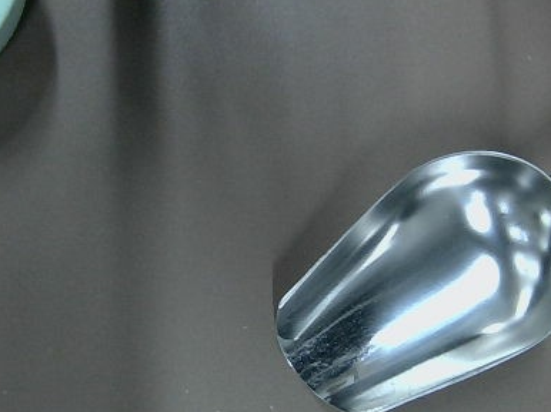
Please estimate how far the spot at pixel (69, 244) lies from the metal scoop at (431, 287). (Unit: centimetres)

18.1 cm

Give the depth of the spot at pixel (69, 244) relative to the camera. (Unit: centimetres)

33.0 cm

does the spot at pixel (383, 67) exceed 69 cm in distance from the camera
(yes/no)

no

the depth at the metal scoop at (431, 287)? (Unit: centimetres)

32.0 cm

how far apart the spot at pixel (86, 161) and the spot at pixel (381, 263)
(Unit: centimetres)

15.7 cm

